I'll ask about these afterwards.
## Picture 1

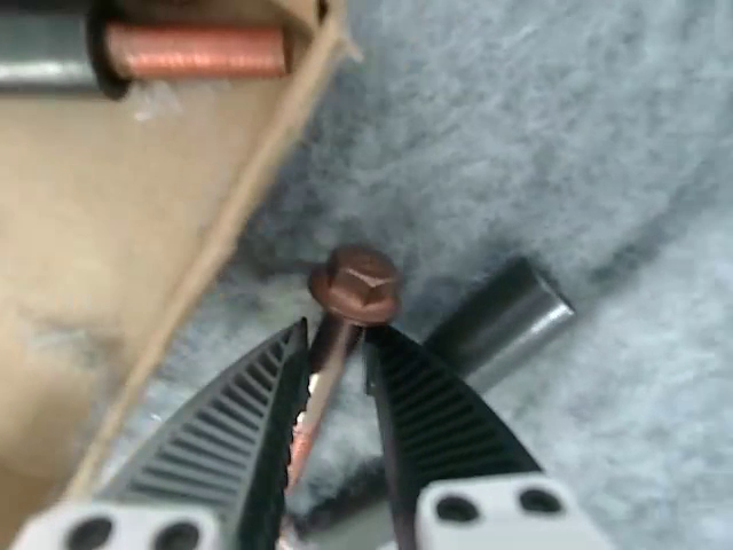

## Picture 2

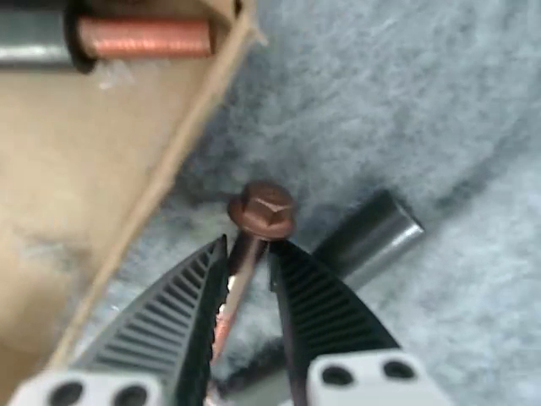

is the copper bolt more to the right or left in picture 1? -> left
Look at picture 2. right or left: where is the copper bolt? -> left
